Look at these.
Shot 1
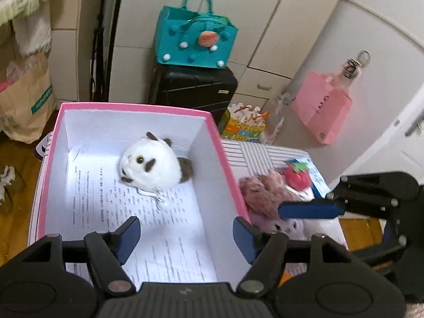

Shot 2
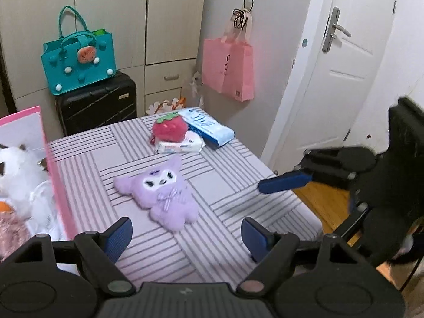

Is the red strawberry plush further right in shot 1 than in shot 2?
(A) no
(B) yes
(B) yes
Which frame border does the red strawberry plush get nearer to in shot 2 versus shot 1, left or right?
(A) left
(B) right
(A) left
